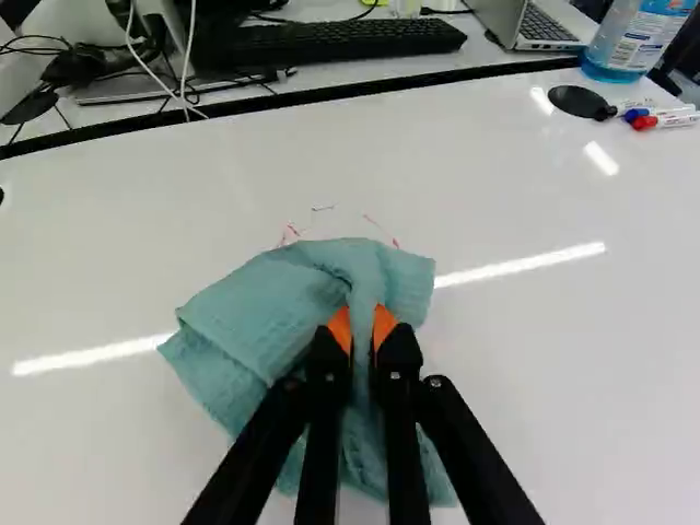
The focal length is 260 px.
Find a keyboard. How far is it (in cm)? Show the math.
Pixel: (286, 44)
Opposite edges: (192, 49), (464, 39)
Apparent span = √((464 − 192)² + (49 − 39)²) = 272 px
Actual span ≈ 42.7 cm
Depth = focal length × actual span / apparent span = 260 × 42.7 / 272 = 40.8 cm
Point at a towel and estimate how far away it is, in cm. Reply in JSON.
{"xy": [246, 327], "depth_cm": 16.8}
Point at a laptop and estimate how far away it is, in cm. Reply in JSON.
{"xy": [511, 19], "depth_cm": 41.2}
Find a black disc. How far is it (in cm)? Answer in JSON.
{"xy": [576, 101], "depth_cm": 37.7}
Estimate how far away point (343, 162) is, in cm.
31.7
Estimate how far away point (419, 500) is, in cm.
8.0
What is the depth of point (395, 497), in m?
0.082
